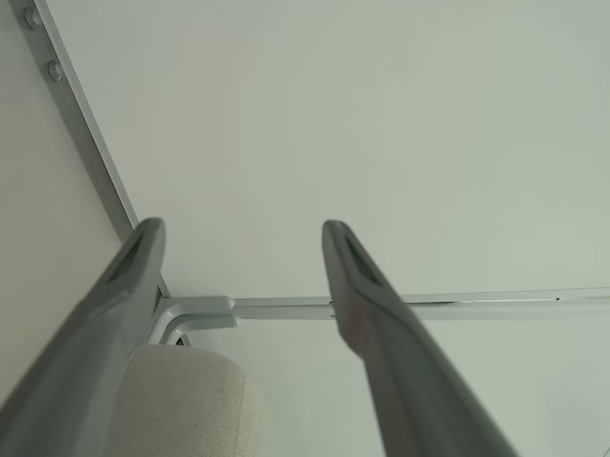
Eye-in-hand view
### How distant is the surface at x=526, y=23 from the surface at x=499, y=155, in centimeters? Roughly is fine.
20 cm

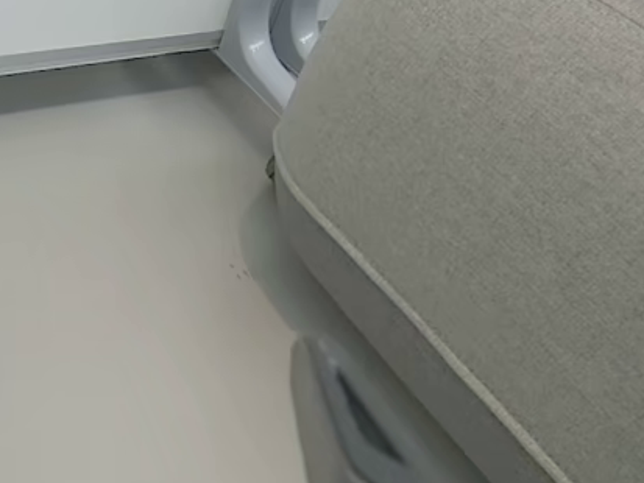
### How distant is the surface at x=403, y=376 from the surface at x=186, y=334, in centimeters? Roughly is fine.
17 cm

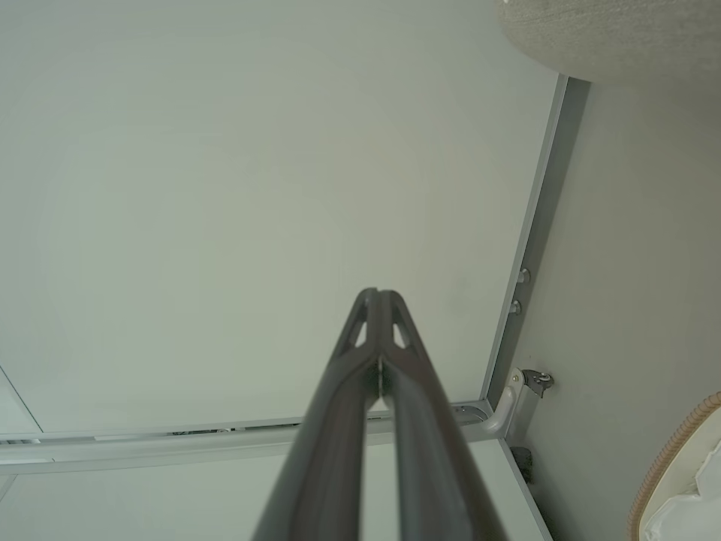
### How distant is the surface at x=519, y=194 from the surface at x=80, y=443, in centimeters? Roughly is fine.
116 cm

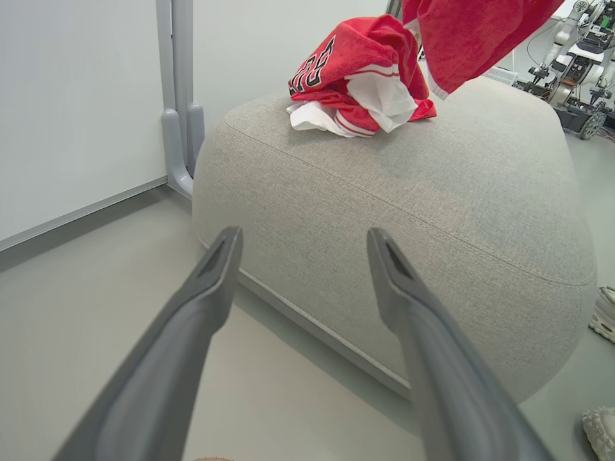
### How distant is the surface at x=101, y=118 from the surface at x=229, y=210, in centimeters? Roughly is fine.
32 cm

